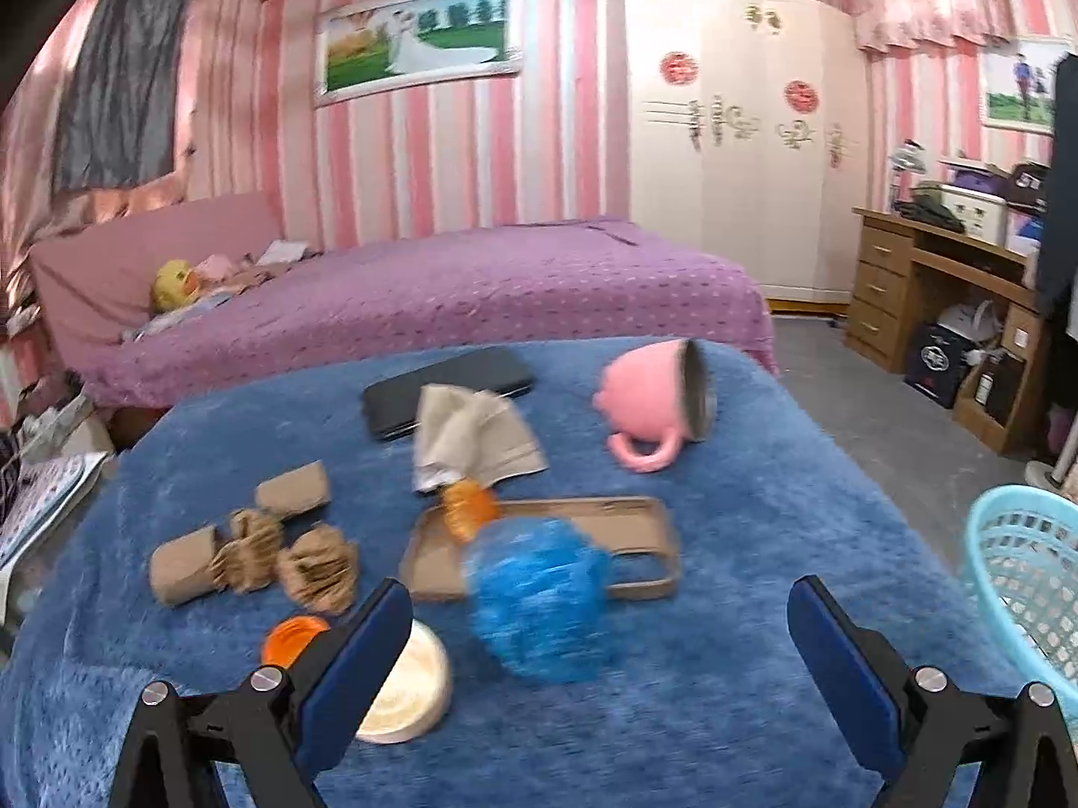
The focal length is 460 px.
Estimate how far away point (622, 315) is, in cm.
103.0
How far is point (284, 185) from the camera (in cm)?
212.3
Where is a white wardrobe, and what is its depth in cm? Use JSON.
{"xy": [748, 79], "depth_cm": 181.0}
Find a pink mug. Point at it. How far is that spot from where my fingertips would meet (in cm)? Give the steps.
Where the fingertips would meet: at (595, 575), depth ≈ 13.1 cm
Pink mug: at (657, 395), depth ≈ 31.8 cm
Ahead = object depth - fingertip depth = 31.8 - 13.1 = 18.7 cm
Right of the fingertips ≈ 4.2 cm
Down from the fingertips ≈ -7.6 cm
Straight-line distance = √(ahead² + right² + down²) = √(18.7² + 4.2² + (-7.6)²) = 20.6 cm
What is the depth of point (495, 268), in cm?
108.7
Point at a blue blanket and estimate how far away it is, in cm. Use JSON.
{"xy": [673, 800], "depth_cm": 14.1}
